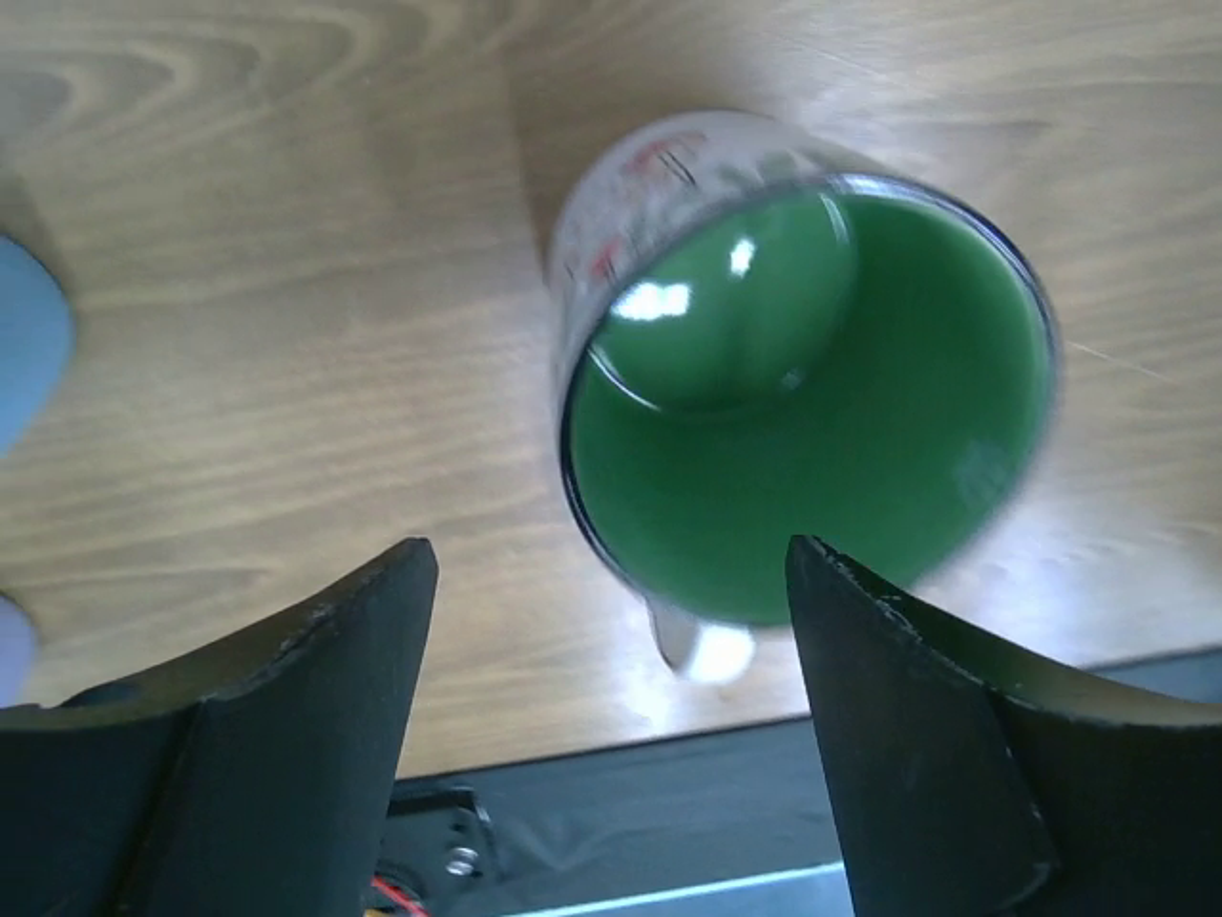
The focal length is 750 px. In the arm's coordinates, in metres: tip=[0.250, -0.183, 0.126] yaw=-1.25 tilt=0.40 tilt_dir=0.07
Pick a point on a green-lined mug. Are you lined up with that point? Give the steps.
Green-lined mug: pixel (808, 348)
Spot straight below the gripper: (603, 536)
Gap right in the image ≈ 0.077 m
Gap up in the image ≈ 0.002 m
Image right, in the arm's axes = (cos(yaw), sin(yaw)) = (cos(-1.25), sin(-1.25)) = (0.315, -0.949)
Image up, in the arm's axes = (-sin(yaw), cos(yaw)) = (0.949, 0.315)
Move = gap right · image right + gap up · image up = 0.077 · (0.315, -0.949) + 0.002 · (0.949, 0.315) = (0.026, -0.072) m
Target = tip + move = (0.250, -0.183) + (0.026, -0.072) = (0.276, -0.255) m
Length of the move = √(0.026² + (-0.072)²) = 0.077 m
Lined up (within 0.02 m)? 0.077 ≥ 0.02, so no
